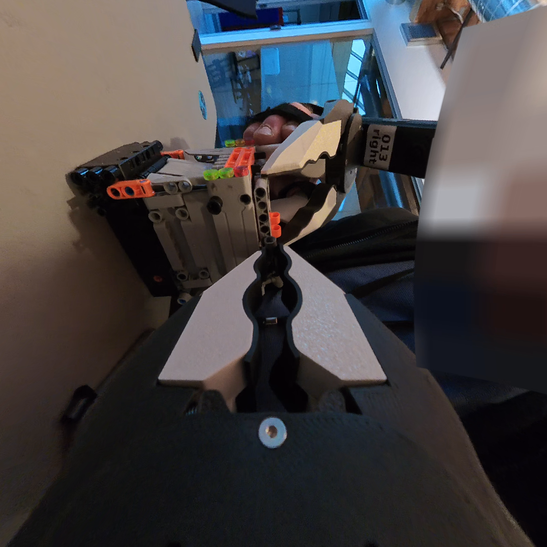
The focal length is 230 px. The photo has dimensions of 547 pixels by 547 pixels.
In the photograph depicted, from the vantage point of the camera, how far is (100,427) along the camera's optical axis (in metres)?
0.054

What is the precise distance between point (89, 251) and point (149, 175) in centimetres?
5.7

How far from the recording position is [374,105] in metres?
3.418

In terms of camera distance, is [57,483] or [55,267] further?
[55,267]

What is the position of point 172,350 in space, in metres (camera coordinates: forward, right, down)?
(0.071, -0.031, 0.024)

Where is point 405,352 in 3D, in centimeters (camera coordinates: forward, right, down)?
(7.1, 4.1, 2.4)

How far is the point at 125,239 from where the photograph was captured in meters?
0.148

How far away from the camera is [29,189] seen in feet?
0.340

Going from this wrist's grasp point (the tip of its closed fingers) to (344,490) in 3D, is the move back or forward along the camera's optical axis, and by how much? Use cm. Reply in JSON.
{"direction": "back", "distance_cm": 11.0}

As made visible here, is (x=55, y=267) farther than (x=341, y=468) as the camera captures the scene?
Yes

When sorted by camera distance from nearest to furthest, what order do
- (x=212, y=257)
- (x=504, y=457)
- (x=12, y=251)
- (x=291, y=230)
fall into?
(x=12, y=251) → (x=212, y=257) → (x=291, y=230) → (x=504, y=457)

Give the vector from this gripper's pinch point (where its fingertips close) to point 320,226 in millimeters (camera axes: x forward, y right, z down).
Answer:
(61, 43, -28)

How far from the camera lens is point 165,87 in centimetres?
23.6

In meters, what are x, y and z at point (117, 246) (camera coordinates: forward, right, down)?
(0.158, -0.107, -0.018)

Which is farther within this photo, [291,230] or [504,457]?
[504,457]

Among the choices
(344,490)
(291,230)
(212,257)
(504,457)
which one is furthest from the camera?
(504,457)

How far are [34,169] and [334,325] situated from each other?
15.0 cm

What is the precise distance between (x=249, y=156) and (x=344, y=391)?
0.475ft

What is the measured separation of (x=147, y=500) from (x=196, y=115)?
39.2 cm

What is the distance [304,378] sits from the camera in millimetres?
70

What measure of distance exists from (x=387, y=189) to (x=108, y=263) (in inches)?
138.88

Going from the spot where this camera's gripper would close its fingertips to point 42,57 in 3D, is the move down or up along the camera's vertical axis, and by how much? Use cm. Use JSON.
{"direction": "up", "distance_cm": 9.0}

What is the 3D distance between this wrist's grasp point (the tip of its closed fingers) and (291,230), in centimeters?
3.9

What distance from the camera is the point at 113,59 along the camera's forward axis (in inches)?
6.39

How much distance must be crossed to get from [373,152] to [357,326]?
22.6cm

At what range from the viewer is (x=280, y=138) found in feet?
0.657

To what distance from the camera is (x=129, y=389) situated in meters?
0.061
